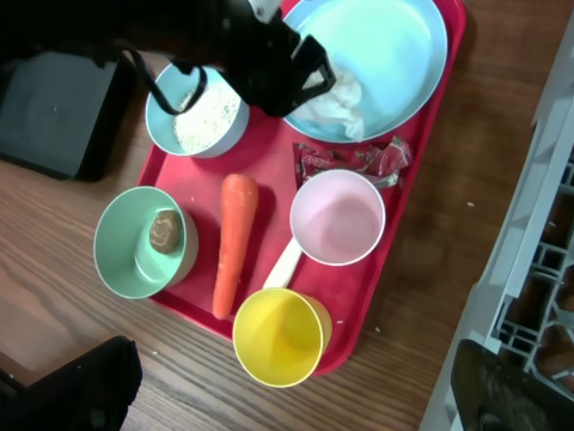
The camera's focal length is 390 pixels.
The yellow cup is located 29.1 cm from the end effector's fingertips.
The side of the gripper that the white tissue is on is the right.
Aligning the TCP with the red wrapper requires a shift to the right.
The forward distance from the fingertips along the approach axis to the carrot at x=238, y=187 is 29.2 cm.
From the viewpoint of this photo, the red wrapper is 35.1 cm away.
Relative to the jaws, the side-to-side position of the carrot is 5.5 cm left.
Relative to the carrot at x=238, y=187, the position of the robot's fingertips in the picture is lower.
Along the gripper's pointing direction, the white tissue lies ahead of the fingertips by 32.5 cm.
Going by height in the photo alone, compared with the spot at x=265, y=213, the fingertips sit lower.
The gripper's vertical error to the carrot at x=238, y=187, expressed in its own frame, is 6.5 cm down.
